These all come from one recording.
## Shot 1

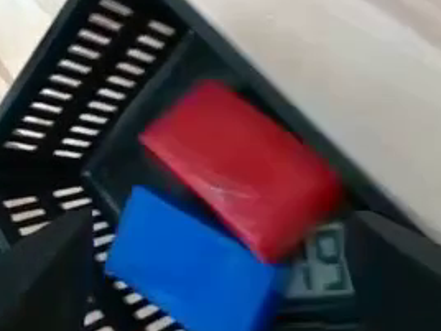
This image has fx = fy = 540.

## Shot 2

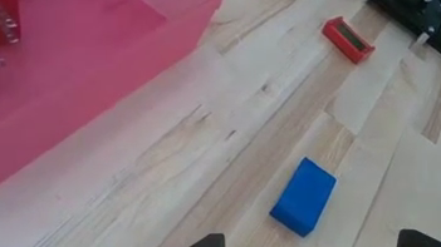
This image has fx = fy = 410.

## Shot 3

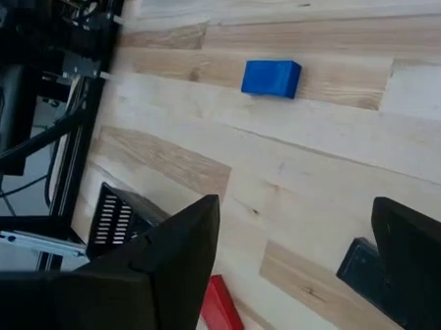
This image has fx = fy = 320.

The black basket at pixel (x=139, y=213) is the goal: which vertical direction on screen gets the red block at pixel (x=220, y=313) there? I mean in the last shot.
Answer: up
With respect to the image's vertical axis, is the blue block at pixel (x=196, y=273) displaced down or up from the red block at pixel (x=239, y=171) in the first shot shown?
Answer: down
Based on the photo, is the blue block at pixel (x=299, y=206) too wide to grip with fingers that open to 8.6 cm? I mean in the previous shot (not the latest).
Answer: nope
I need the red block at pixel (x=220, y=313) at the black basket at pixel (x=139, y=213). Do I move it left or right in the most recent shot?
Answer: left
